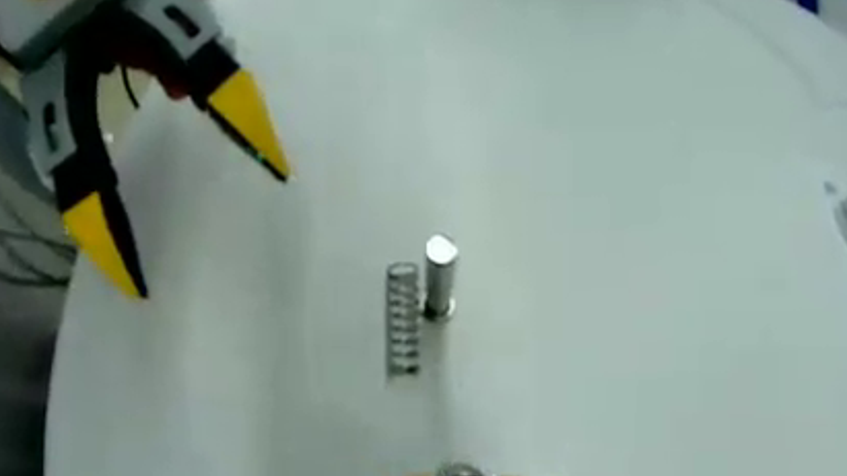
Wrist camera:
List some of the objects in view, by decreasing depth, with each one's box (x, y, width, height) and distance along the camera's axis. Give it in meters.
metal spring: [385, 264, 35, 113], 0.207 m
silver metal cylinder: [422, 235, 38, 86], 0.154 m

